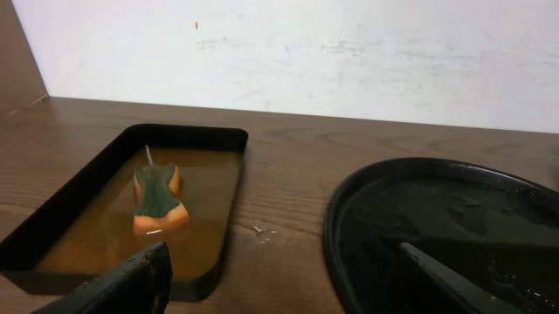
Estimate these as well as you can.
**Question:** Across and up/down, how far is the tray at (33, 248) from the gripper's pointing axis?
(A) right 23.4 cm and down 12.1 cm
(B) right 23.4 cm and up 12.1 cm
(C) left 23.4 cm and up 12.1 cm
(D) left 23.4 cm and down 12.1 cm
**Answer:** D

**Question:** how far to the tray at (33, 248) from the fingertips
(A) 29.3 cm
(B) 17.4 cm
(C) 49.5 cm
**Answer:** A

